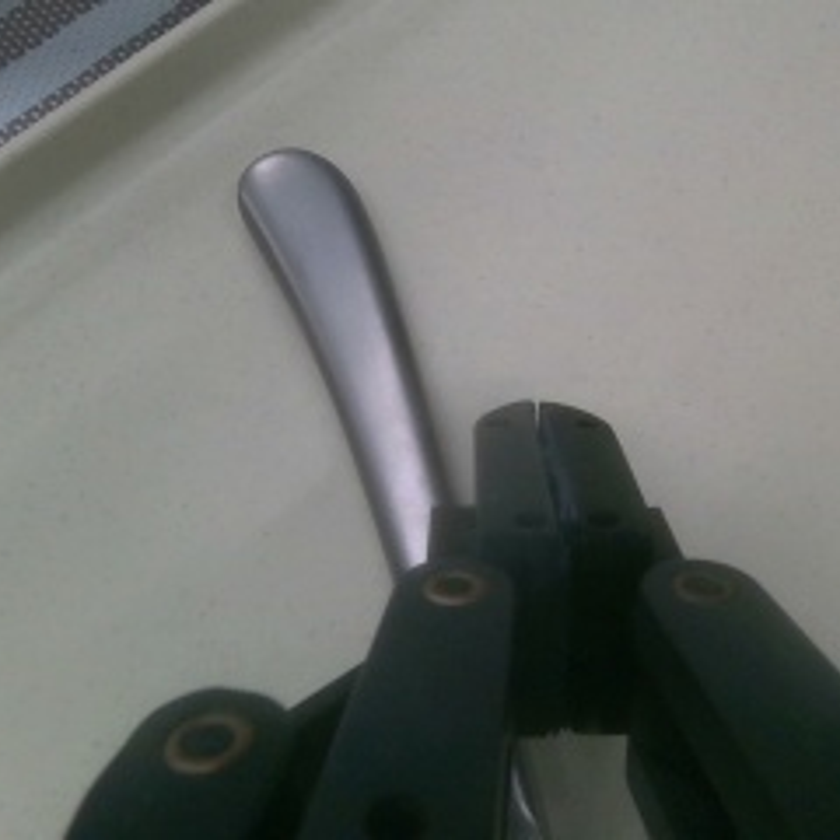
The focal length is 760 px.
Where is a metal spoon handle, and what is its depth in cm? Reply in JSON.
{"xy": [299, 201], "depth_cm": 12.8}
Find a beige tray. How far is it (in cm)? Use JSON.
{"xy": [789, 229], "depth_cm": 13.1}
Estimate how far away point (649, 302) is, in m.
0.13
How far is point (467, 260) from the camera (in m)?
0.13
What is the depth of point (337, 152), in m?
0.13
